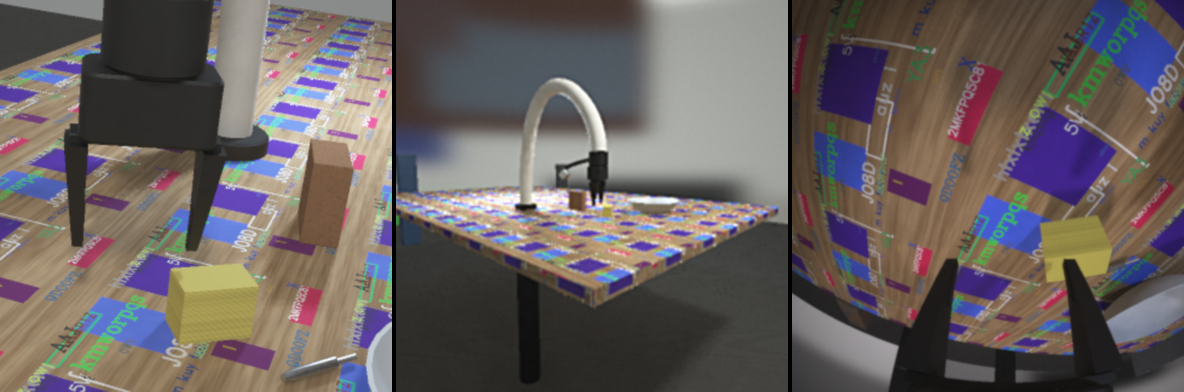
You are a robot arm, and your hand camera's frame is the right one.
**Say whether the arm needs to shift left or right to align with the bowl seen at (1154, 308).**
Right.

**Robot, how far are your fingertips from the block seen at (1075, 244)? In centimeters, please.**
5 cm.

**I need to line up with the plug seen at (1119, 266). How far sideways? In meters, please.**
0.12 m to the right.

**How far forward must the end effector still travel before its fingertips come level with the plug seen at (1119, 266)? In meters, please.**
0.04 m.

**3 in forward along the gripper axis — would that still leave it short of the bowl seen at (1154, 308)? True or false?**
False.

